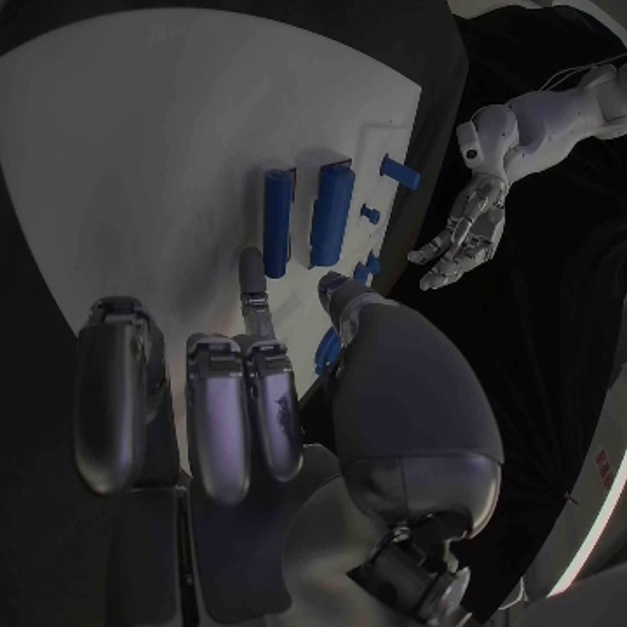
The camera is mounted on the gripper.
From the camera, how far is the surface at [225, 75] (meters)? 0.079 m
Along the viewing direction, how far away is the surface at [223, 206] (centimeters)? 11.3 cm
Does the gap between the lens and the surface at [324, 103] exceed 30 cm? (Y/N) N
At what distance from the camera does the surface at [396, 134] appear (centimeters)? 23.9 cm
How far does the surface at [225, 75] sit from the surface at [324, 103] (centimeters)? 7.8 cm
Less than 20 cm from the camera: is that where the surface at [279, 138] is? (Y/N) Y
